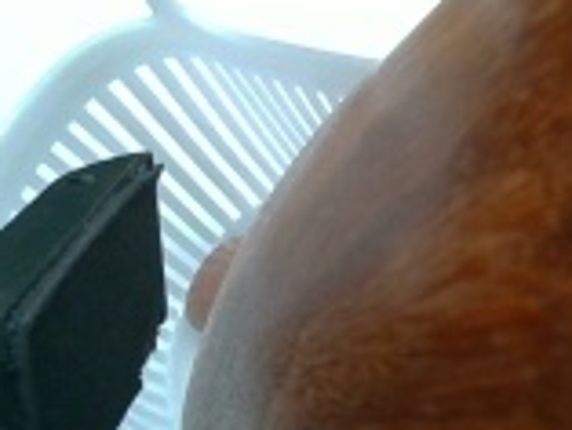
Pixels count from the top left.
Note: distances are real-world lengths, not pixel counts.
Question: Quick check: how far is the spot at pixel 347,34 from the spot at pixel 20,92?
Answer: 15.5 cm

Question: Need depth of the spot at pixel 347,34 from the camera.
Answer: 30.7 cm

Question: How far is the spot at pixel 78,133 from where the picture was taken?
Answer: 21.3 cm

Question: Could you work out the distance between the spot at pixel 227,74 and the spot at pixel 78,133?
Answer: 4.3 cm

